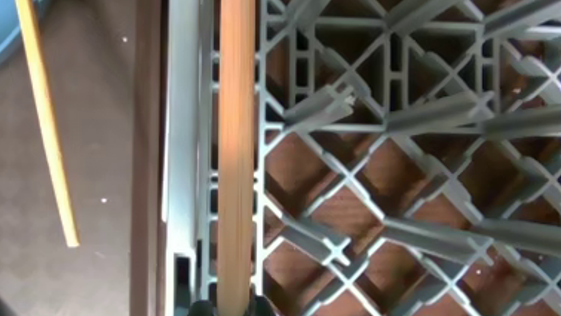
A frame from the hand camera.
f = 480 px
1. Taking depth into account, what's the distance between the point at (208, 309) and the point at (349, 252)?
18.9 cm.
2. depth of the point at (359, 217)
27.2 cm.
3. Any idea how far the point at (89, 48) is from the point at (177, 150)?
12.5 cm.
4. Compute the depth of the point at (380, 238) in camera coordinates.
25.7 cm.
